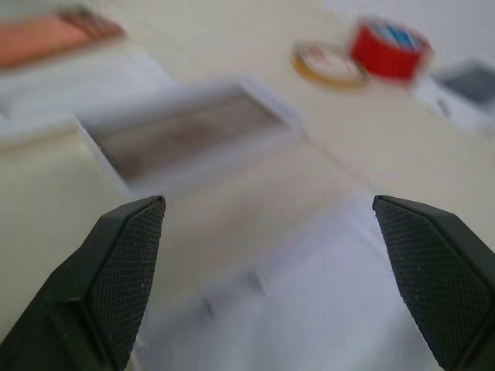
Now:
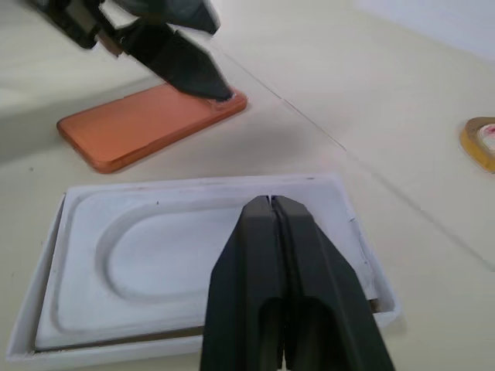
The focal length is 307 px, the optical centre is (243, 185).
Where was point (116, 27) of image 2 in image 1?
out of view
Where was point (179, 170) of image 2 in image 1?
[62, 88]
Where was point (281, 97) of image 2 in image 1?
[156, 43]
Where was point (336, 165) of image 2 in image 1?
[191, 85]
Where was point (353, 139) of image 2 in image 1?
[209, 70]
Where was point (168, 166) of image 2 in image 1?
[53, 86]
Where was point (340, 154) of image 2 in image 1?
[196, 78]
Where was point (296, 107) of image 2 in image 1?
[168, 49]
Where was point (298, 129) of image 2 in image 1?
[166, 63]
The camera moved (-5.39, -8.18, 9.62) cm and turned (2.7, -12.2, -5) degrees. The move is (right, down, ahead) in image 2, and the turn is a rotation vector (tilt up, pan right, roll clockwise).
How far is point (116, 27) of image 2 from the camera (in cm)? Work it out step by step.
Same point in image 1: out of view, so can't triangulate
Depth ≈ 16.8 cm
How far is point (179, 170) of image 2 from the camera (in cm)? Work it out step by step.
Same point in image 1: (62, 88)
Lens distortion: small
Without the rotation = (62, 88) rotated by (-2.7, 12.2, 5) degrees = (150, 101)
Shift in y = 101 - 170 = -69 px
Pixels from centre = 101 - 185 = -84 px
Depth = (focal length * move down - pixels from centre * move ahead) / shift = (307 * (-8.18) - (-84) * 9.62) / (-69) = (-2511.26 - (-808.08)) / (-69) = -1703.18 / (-69) = 24.7 cm
